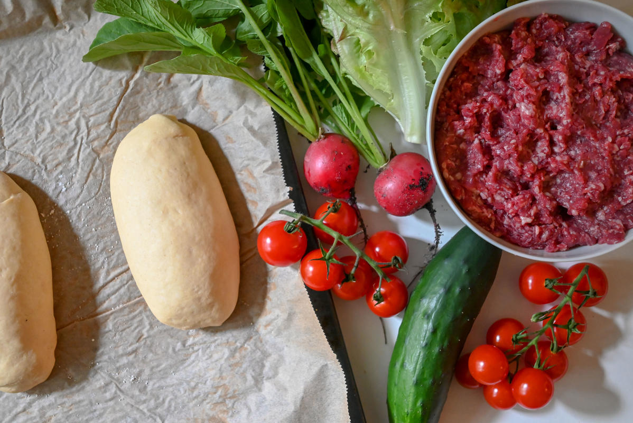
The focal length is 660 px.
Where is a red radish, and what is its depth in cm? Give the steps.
Position in the image: (332, 166)
Endpoints: (328, 134), (335, 198)
Span in the image = √((335 − 328)² + (198 − 134)²) = 64 px
Real span ≈ 5.6 cm
Distance = focal length × real span / span in the image = 660 × 5.6 / 64 = 57.7 cm
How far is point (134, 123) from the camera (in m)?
0.599
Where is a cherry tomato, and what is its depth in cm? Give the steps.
Position in the image: (281, 244)
Endpoints: (257, 238), (305, 250)
Span in the image = √((305 − 257)² + (250 − 238)²) = 49 px
Real span ≈ 4.2 cm
Distance = focal length × real span / span in the image = 660 × 4.2 / 49 = 56.6 cm
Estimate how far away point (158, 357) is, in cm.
58.9
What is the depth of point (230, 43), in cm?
58.5
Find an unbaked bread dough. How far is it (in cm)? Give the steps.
Position in the image: (175, 224)
Endpoints: (146, 120), (203, 325)
Span in the image = √((203 − 146)² + (325 − 120)²) = 213 px
Real span ≈ 18.3 cm
Distance = focal length × real span / span in the image = 660 × 18.3 / 213 = 56.7 cm
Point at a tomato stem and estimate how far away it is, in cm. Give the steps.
Position in the image: (338, 239)
Endpoints: (281, 210), (385, 275)
Span in the image = √((385 − 281)² + (275 − 210)²) = 123 px
Real span ≈ 10.1 cm
Distance = focal length × real span / span in the image = 660 × 10.1 / 123 = 54.2 cm
